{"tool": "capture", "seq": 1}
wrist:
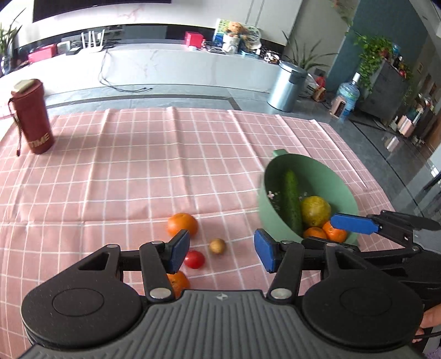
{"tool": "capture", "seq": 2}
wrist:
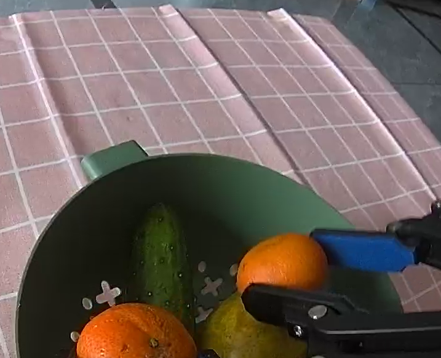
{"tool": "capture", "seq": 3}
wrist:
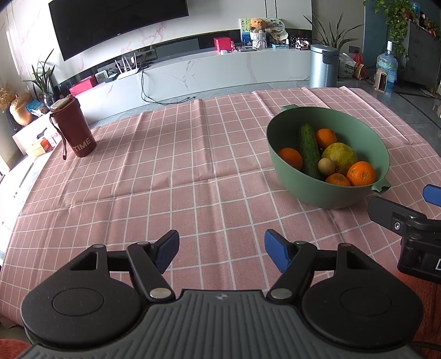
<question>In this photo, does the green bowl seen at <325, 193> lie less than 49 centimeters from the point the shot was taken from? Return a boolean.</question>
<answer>True</answer>
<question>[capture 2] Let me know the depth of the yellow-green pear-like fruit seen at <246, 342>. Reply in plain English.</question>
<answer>The z-distance from the camera to the yellow-green pear-like fruit seen at <246, 342> is 21.1 centimeters.</answer>
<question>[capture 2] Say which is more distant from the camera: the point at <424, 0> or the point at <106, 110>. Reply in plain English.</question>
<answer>Checking the point at <424, 0> against the point at <106, 110>, the farther from the camera turns out to be the point at <424, 0>.</answer>
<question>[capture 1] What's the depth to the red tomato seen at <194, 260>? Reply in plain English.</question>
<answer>From where the picture was taken, the red tomato seen at <194, 260> is about 25.8 centimeters away.</answer>
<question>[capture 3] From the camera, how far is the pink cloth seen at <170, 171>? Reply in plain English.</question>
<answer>The distance from the camera to the pink cloth seen at <170, 171> is 36.8 centimeters.</answer>
